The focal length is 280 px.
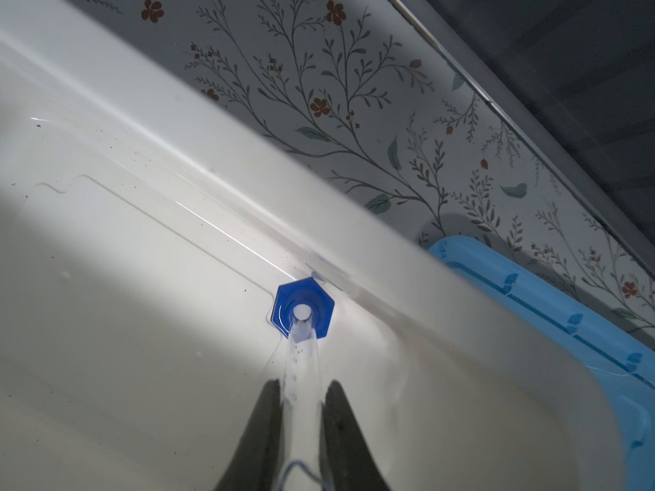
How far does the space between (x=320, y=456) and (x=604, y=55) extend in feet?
1.049

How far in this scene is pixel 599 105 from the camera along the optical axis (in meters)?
0.254

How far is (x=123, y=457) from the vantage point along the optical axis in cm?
20.2

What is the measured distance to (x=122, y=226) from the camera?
0.195 meters

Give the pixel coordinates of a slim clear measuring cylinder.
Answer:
(304, 308)

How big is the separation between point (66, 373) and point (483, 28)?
440 millimetres

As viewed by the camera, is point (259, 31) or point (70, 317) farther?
point (259, 31)

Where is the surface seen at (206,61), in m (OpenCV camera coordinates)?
(-0.097, -0.137, 0.208)

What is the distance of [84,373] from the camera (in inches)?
7.59

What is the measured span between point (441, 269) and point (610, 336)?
1.083 feet

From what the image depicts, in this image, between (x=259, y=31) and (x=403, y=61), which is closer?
(x=259, y=31)

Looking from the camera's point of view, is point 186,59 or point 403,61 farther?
point 403,61

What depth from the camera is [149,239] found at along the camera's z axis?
0.200 metres

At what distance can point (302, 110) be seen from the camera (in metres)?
0.225

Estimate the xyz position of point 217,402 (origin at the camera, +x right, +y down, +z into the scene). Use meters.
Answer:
(-0.088, 0.116, 0.214)

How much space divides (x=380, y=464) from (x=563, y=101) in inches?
12.90

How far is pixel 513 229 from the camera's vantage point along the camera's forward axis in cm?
26.9

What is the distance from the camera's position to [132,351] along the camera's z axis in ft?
0.654
